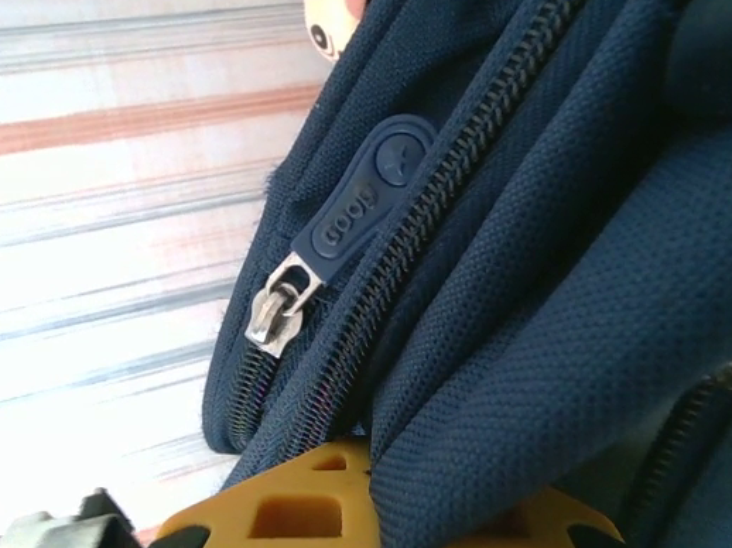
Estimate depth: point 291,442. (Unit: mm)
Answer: 85 millimeters
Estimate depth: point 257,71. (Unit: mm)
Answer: 697 millimeters
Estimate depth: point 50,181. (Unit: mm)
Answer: 650 millimeters
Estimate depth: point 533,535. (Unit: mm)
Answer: 61 millimeters
